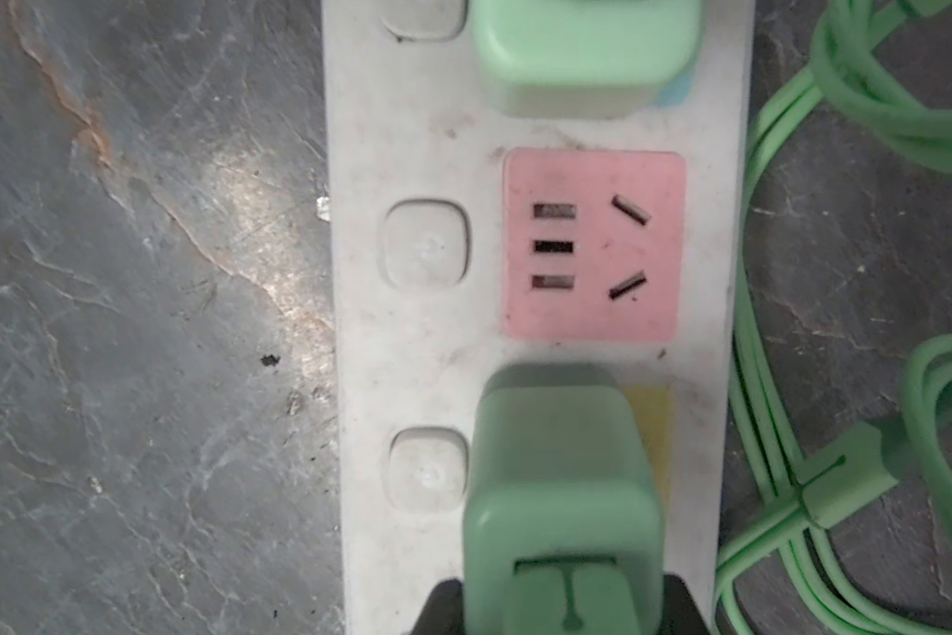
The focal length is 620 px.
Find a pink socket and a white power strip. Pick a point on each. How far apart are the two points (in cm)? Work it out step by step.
Pink socket: at (594, 245), depth ≈ 11.7 cm
White power strip: at (353, 315), depth ≈ 11.7 cm
Offset in the image plane ≈ 4.7 cm
Depth offset = 11.7 − 11.7 = 0.0 cm
Total distance = √(offset in the image plane² + depth offset²) = √(4.7² + 0.0²) = 4.7 cm
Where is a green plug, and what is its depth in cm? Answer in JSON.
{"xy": [562, 498], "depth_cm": 7.7}
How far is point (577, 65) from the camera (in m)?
0.066
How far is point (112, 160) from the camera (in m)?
0.141
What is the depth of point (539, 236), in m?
0.116
